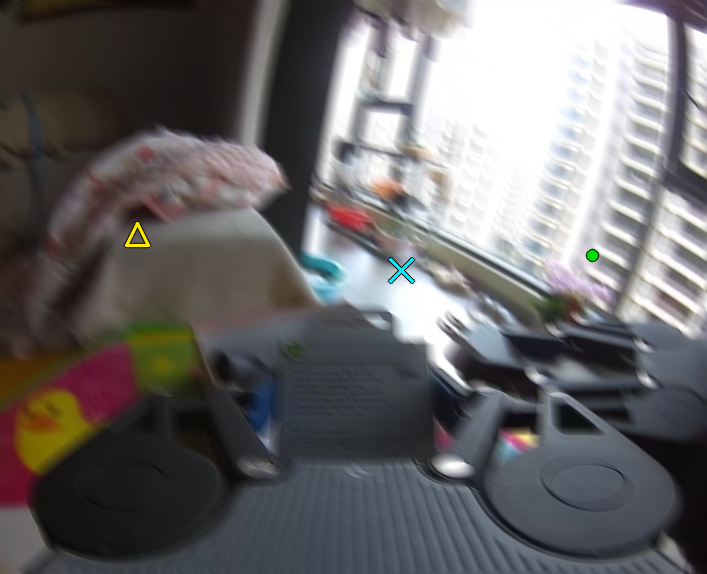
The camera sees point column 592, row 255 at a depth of 5.7 ft.
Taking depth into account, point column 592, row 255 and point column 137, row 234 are 7.5 ft apart.
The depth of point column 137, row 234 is 1.2 ft.
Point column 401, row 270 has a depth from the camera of 7.2 ft.
